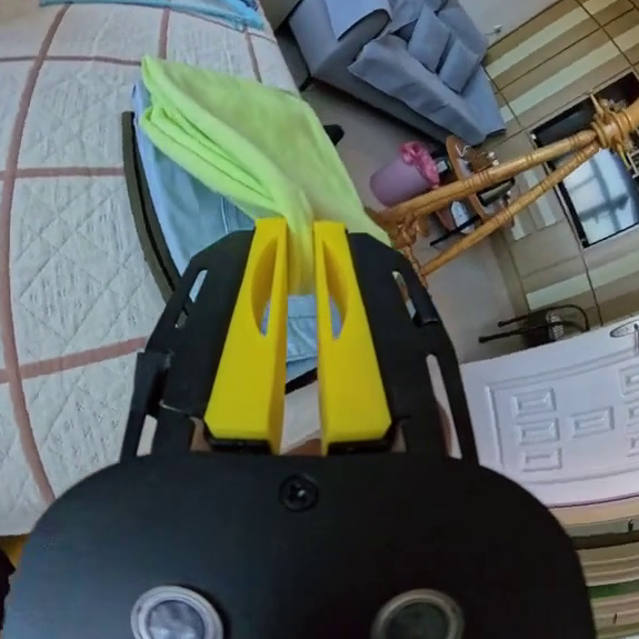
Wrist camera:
- Please tell me the depth of pixel (35, 307) as seen from the camera. I need it in inches. Digits only.
= 7
- Need depth of pixel (247, 400) from the camera. I need it in inches. Digits only.
= 3
- Which sits further from the lens, pixel (351, 391) or pixel (506, 327)?
= pixel (506, 327)
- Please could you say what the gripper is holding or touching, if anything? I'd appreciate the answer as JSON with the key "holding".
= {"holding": "lime green cloth"}
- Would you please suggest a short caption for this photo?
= Robotic gripper at work beside a bed
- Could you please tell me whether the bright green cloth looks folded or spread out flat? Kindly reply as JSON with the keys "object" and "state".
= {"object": "bright green cloth", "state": "folded"}
- which is deeper the point at (178, 206) or pixel (492, 19)
= pixel (492, 19)
